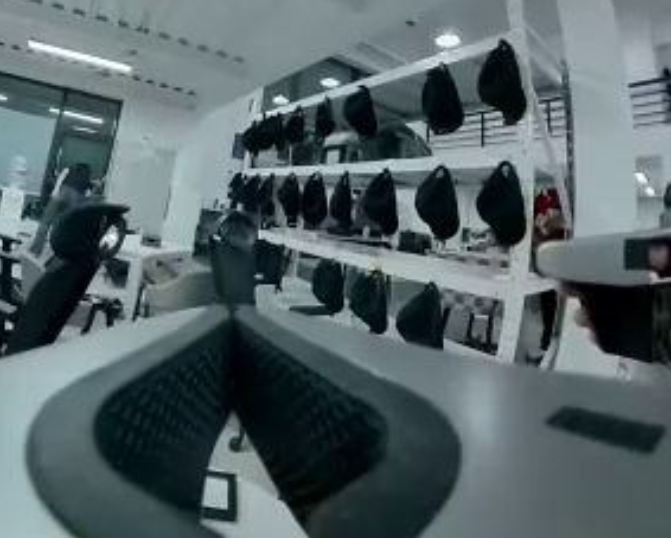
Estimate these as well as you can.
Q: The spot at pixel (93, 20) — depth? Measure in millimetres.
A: Looks like 2402 millimetres.
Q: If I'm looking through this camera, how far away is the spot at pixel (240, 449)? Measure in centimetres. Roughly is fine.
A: About 180 centimetres.
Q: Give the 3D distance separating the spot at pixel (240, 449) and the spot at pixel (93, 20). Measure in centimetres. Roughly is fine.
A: About 389 centimetres.
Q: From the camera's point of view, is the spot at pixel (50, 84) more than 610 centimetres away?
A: No.
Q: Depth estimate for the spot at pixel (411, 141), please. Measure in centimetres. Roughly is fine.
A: It's 172 centimetres away.
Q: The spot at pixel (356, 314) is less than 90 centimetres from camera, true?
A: No.
